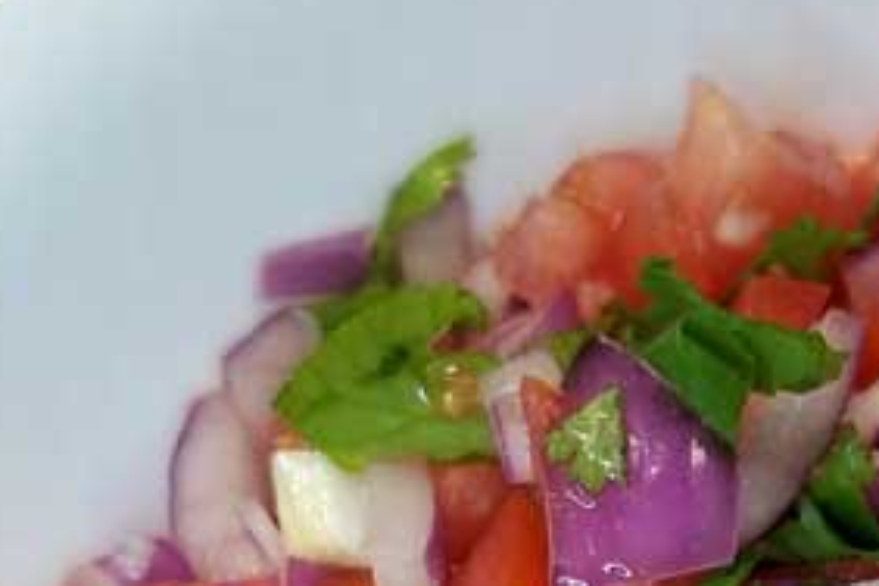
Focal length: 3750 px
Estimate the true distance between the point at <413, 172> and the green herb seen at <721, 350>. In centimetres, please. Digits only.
5.4
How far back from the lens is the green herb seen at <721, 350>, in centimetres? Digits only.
33.2
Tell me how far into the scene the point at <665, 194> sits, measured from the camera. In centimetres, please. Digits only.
36.3
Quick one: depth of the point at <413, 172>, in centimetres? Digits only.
37.0
